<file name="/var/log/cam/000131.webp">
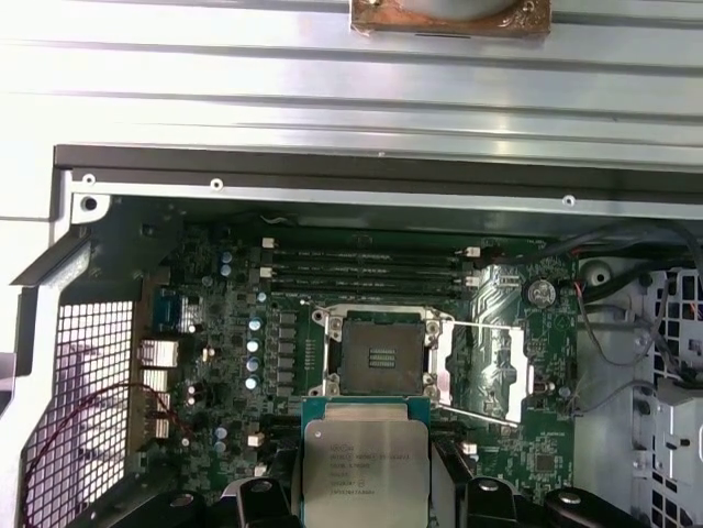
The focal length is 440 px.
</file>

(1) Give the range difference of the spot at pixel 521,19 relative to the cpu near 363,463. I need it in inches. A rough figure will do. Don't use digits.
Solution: Seven inches.
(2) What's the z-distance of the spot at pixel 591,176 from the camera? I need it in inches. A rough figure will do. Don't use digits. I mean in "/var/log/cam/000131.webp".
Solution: Seven inches.
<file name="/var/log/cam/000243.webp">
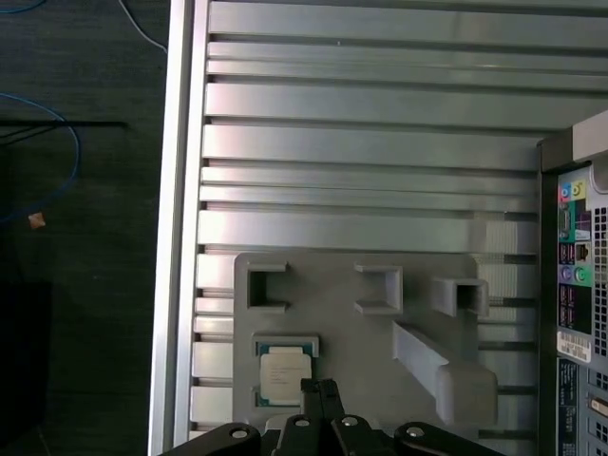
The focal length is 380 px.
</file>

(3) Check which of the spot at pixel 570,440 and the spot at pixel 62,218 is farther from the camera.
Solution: The spot at pixel 62,218.
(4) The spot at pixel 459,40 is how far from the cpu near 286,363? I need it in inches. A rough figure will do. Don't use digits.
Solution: Thirteen inches.
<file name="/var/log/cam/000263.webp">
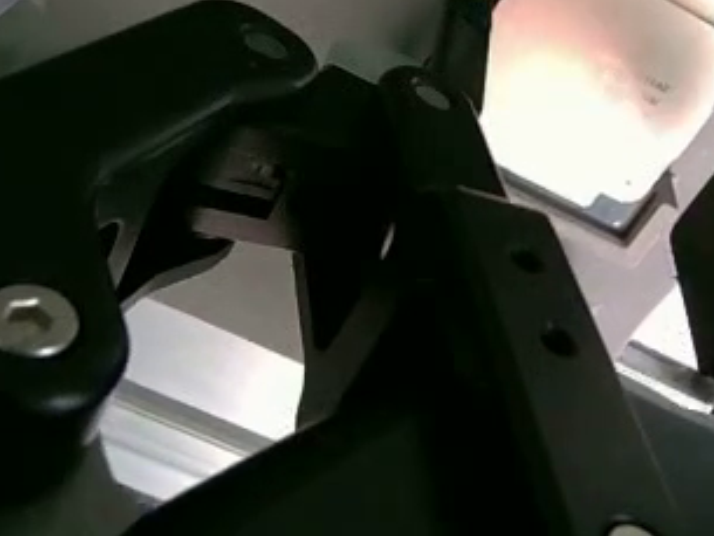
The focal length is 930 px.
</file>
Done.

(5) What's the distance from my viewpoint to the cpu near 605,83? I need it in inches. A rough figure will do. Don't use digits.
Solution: Six inches.
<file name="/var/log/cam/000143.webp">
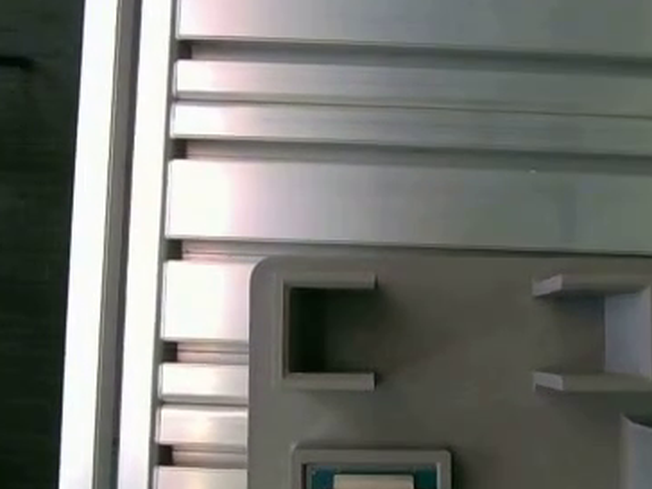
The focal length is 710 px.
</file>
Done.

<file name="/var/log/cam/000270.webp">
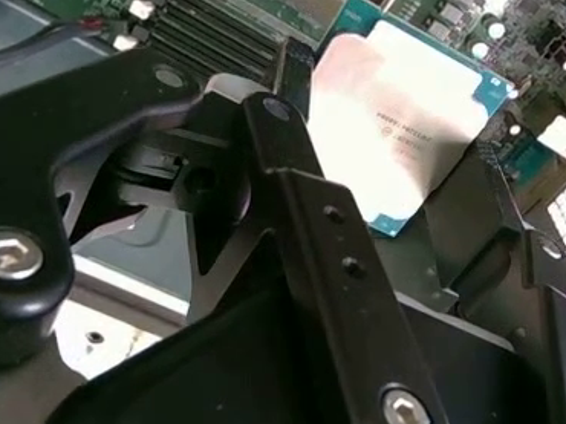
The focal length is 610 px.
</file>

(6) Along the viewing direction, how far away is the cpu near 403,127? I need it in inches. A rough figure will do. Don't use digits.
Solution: Six inches.
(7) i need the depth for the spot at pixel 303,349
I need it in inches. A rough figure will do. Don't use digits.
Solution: Three inches.
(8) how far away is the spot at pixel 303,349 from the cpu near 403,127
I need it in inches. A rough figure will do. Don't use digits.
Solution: Three inches.
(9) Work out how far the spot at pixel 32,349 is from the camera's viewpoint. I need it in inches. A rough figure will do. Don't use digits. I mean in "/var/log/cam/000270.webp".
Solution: Three inches.
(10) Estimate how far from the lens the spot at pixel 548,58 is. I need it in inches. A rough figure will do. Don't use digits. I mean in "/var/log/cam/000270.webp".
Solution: Twelve inches.
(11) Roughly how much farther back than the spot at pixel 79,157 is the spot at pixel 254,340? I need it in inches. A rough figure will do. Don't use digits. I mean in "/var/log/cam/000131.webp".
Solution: Six inches.
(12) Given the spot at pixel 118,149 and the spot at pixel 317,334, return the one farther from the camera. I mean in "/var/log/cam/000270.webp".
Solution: The spot at pixel 118,149.
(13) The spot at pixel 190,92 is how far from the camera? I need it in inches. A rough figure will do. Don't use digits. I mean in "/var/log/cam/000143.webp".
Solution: Eleven inches.
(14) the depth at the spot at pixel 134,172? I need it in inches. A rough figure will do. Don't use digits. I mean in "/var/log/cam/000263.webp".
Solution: Four inches.
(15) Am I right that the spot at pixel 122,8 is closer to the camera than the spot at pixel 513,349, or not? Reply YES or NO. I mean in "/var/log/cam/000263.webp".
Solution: NO.
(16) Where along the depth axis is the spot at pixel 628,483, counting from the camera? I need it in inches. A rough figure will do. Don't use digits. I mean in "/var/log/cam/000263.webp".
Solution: Three inches.
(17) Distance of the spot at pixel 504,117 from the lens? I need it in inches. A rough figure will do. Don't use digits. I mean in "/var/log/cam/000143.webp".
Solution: Eleven inches.
